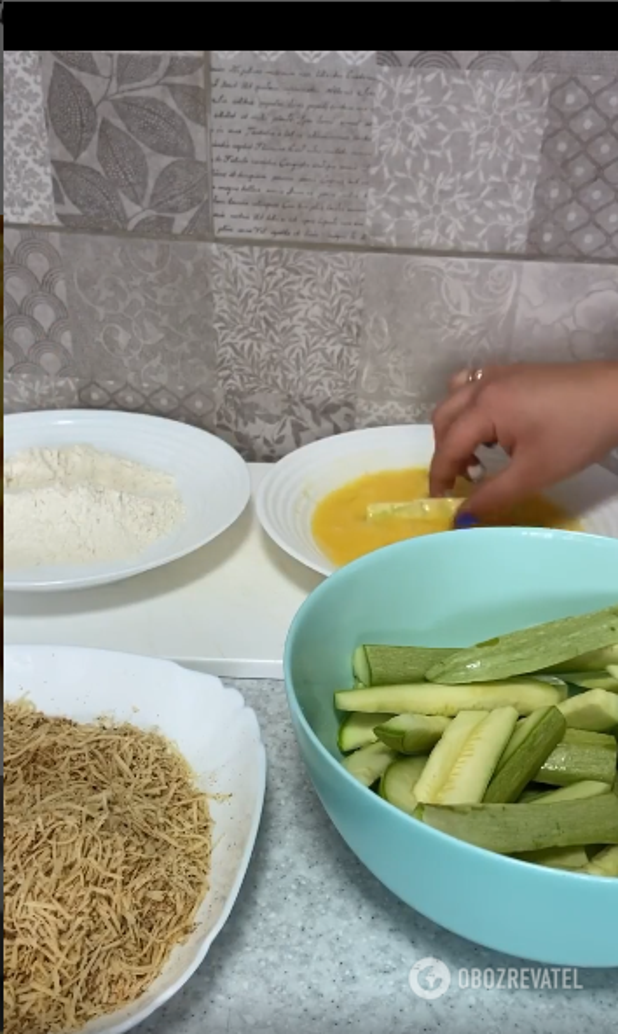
1. Of the two, the beaten egg and the sliced zucchini at 453,697, which is closest to the camera? Tell me briefly.
The sliced zucchini sits closer.
2. depth of the point at 98,418
I need it in m. Tell me briefly.
Somewhere near 0.934 m.
3. Compare the depth of the point at 135,678 and the point at 372,524; which is closer to the camera? Tell me briefly.
The point at 135,678 is in front.
4. Give the 3D distance separating the beaten egg at 404,486 and the sliced zucchini at 453,697. I need it in m. Tell me briefly.
About 0.257 m apart.
5. Guess how far the point at 515,100 is from the lens. I need it in m. Tell me briefly.
I'd estimate 0.818 m.
